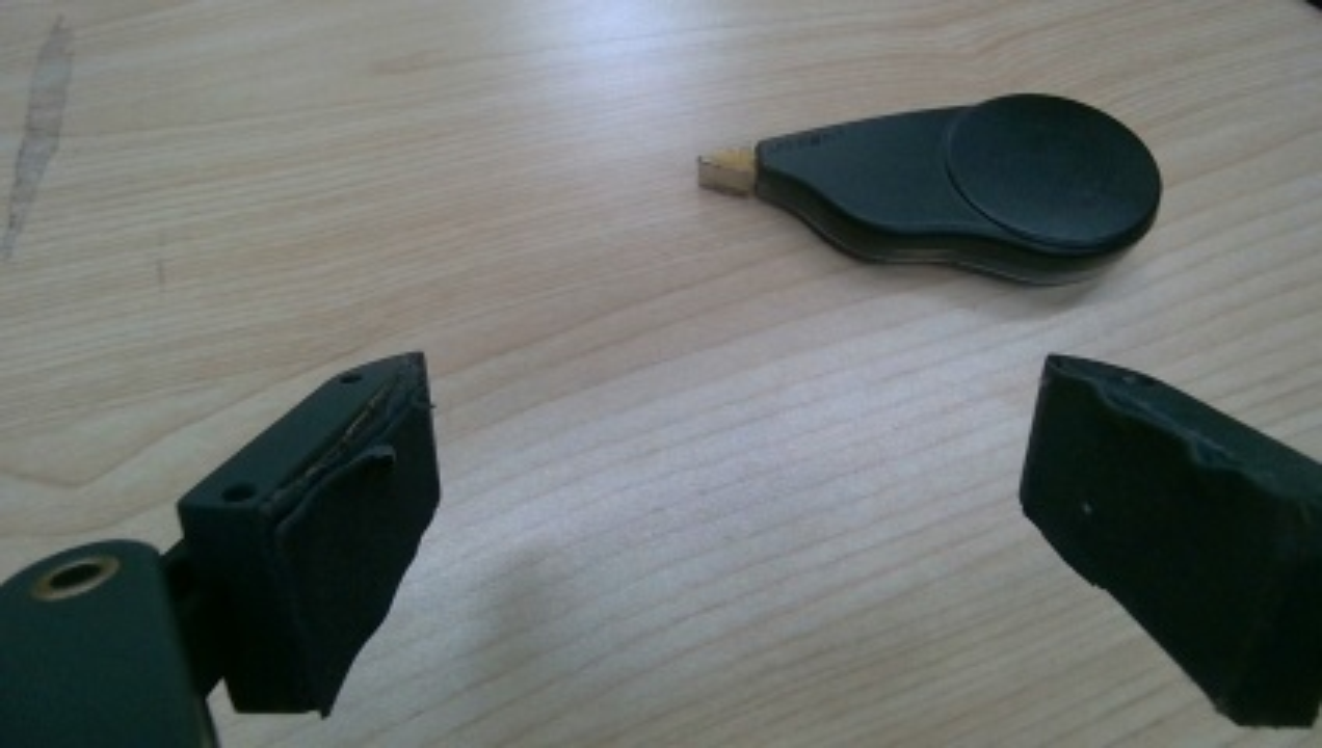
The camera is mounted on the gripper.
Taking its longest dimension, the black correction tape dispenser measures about 3.5 in.
